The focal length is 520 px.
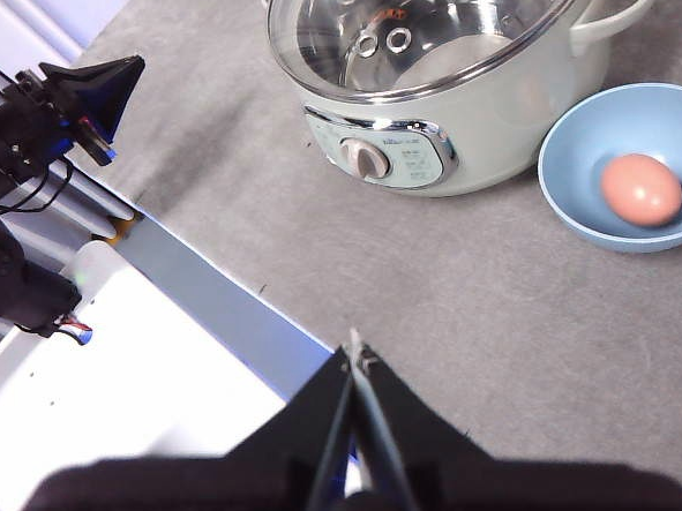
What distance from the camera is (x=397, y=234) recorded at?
43.6 cm

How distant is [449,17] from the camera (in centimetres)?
46.9

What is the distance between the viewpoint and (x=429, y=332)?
38.8 cm

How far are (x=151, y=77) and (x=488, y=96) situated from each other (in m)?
0.51

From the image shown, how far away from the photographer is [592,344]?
339 millimetres

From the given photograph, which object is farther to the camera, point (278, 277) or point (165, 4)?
point (165, 4)

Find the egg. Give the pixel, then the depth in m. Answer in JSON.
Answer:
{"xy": [643, 188], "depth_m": 0.336}

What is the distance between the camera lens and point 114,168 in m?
0.62

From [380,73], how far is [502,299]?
0.23 meters

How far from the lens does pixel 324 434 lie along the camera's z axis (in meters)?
0.09

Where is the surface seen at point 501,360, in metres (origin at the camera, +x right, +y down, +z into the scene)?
(0.111, 0.073, 0.358)

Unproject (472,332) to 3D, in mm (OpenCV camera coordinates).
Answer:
(95, 56, 375)

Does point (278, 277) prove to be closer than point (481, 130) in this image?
No

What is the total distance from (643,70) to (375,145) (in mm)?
233

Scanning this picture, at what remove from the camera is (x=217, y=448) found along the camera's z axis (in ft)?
1.38

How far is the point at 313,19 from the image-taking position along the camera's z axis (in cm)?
42.3

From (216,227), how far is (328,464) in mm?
456

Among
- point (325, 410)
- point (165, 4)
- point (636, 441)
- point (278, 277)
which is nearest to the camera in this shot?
point (325, 410)
